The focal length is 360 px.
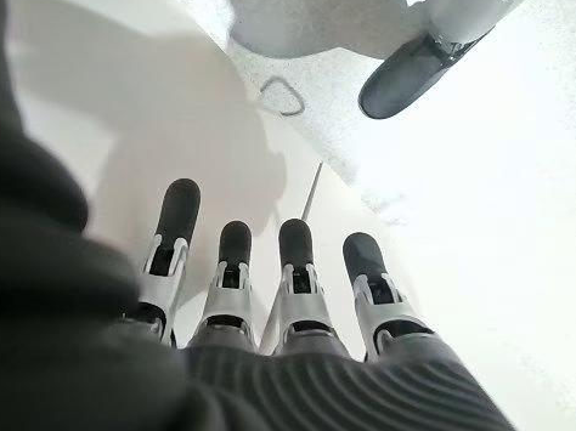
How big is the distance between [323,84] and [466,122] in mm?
195

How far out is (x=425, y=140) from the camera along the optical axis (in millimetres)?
545

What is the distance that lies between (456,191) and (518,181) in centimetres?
7.4

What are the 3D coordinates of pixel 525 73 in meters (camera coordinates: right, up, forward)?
(0.289, 0.174, 0.507)

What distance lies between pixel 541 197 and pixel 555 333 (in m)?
0.216

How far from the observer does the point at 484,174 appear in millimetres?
548

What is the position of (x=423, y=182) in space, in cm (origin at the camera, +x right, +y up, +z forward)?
(19.2, 4.6, 56.3)

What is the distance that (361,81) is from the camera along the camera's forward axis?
1.742ft

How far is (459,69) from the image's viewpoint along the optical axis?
0.516 meters

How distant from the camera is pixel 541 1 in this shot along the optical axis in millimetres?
484

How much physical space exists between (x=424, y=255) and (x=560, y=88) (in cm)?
26.6

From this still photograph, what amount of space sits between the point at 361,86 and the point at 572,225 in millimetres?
342

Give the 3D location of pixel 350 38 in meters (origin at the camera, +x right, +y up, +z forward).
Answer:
(0.080, 0.235, 0.516)

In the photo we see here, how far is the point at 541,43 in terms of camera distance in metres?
0.495

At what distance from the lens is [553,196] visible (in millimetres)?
543

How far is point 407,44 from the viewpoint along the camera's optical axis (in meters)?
0.492

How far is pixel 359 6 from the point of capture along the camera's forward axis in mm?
503

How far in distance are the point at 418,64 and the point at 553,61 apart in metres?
0.164
